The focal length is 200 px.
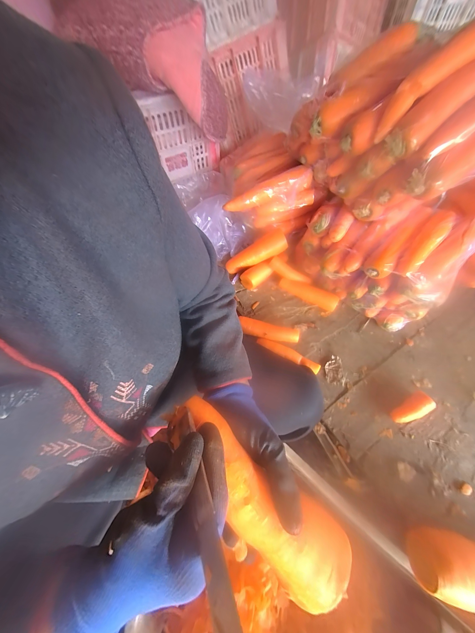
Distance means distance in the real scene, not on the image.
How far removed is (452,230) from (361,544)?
688 millimetres

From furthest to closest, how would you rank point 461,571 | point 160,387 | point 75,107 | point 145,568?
point 461,571
point 160,387
point 145,568
point 75,107

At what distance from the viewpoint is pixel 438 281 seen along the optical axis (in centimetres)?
39.7

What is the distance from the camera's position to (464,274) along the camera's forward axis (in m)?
0.55

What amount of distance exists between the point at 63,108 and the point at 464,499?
2.334 ft

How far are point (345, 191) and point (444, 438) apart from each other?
55.4cm

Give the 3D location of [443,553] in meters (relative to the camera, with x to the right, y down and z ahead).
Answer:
(0.290, 0.333, 0.284)

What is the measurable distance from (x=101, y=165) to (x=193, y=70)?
20.56 inches

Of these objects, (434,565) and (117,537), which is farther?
(434,565)

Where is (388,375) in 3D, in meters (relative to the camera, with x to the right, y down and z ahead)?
(0.354, 0.137, 0.473)

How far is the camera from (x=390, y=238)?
43.1cm

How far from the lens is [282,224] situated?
23.27 inches

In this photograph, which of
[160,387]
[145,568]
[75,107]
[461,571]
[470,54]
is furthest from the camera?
[470,54]

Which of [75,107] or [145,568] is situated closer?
[75,107]

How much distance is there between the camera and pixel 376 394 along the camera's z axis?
1.478 ft

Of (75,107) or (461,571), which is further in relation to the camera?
(461,571)

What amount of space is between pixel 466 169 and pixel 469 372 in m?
0.43

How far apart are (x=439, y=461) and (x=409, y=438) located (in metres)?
0.06

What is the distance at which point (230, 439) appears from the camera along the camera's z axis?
21.9cm

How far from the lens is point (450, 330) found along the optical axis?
20.32 inches

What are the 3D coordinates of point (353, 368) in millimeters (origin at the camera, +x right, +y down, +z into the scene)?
(276, 124, 482)

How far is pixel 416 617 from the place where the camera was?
1.487ft

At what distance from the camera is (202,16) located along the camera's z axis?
50.5cm
